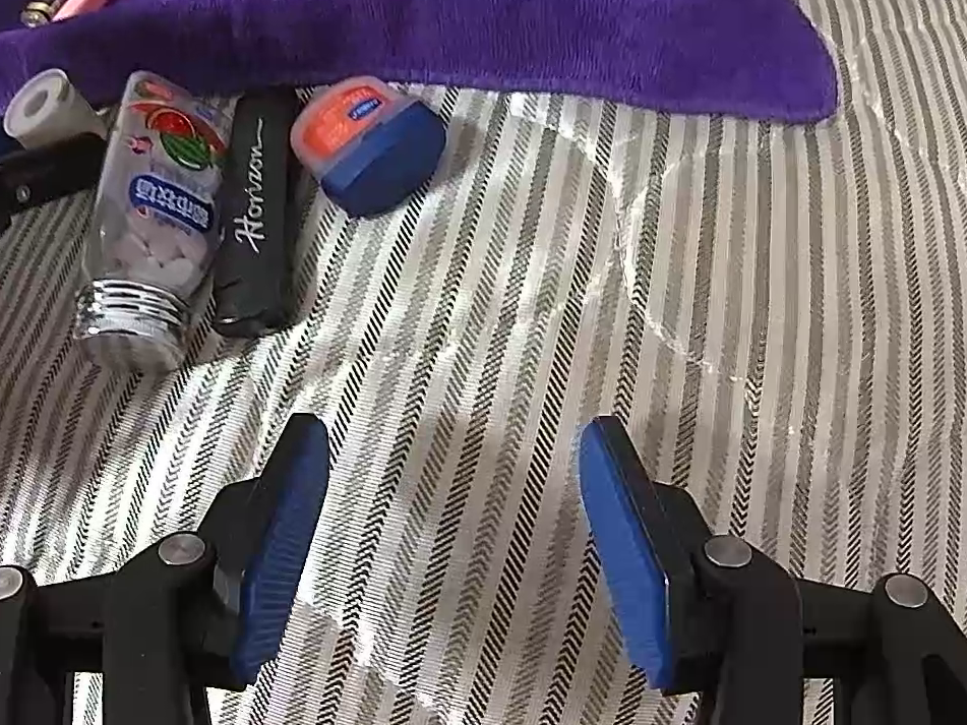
A straight line from the black case @ (255, 215) to the striped bed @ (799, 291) would be 15 centimeters long.
A straight line from the blue-and-orange tin @ (372, 143) to the candy bottle @ (159, 209) would be 6 centimeters long.
A grasp on the blue-and-orange tin requires a jaw opening of about 4 centimeters.
From the lens, the blue-and-orange tin is about 16 centimeters away.
